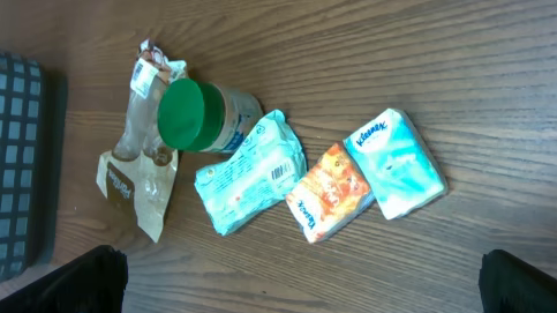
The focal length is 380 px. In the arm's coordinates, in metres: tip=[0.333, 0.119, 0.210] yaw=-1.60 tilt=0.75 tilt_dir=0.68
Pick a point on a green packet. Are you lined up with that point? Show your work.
Green packet: pixel (242, 184)
Spot straight below the gripper: (462, 206)
Error right in the picture ≈ -0.199 m
Error up in the picture ≈ 0.013 m
Picture right, in the arm's axes = (cos(yaw), sin(yaw)) = (cos(-1.60), sin(-1.60)) = (-0.029, -1.000)
Picture up, in the arm's axes = (-sin(yaw), cos(yaw)) = (1.000, -0.029)
Move = error right × picture right + error up × picture up = -0.199 × (-0.029, -1.000) + 0.013 × (1.000, -0.029) = (0.019, 0.199) m
Target = tip + move = (0.333, 0.119) + (0.019, 0.199) = (0.352, 0.318) m
Distance to move = √(0.019² + 0.199²) = 0.200 m
Lined up (within 0.02 m)? 0.200 ≥ 0.02, so no
